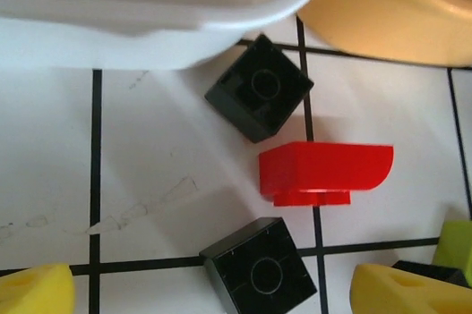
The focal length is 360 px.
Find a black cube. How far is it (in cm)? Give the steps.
Position in the image: (262, 88)
Endpoints: (232, 123), (289, 60)
Apparent span = √((289 - 232)² + (123 - 60)²) = 85 px
Physical span ≈ 3.6 cm
Distance = focal length × physical span / apparent span = 360 × 3.6 / 85 = 15.2 cm
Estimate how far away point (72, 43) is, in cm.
10.9
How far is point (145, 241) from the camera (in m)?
0.142
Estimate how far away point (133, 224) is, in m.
0.142
